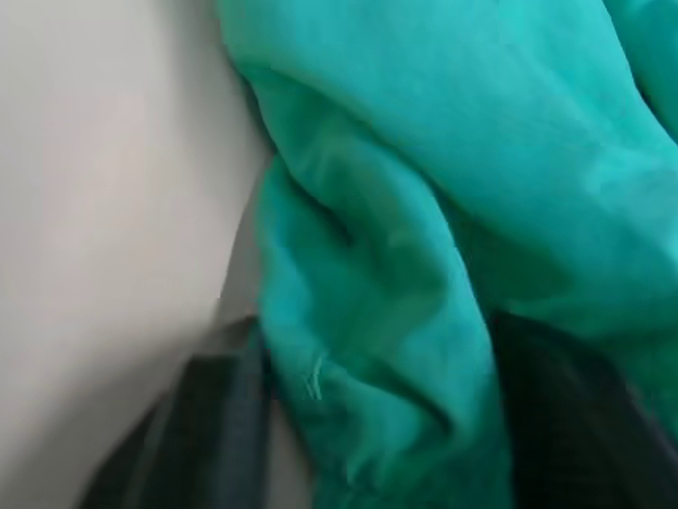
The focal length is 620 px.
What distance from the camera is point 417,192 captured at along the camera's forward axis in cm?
9.1

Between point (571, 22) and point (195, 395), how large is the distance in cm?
9.5

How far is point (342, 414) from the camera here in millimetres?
85

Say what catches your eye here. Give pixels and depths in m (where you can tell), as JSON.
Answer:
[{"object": "shorts", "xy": [506, 162], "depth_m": 0.092}, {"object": "pale tabletop", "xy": [0, 129]}]

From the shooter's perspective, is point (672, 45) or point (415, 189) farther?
point (672, 45)

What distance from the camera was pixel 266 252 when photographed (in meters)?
0.10

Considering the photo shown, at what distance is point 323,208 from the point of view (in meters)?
0.10

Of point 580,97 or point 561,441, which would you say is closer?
point 561,441

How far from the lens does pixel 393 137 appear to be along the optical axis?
0.09 m

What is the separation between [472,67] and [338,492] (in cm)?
6.6

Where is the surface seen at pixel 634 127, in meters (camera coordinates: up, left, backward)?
(0.022, -0.051, -0.106)

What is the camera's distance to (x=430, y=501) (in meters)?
0.08

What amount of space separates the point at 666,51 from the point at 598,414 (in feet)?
0.32

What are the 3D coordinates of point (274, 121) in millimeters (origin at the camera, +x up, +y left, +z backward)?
(21, 10, -101)

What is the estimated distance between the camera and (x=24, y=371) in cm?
8.0

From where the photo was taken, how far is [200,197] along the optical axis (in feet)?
0.33

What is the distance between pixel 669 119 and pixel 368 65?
0.07 meters
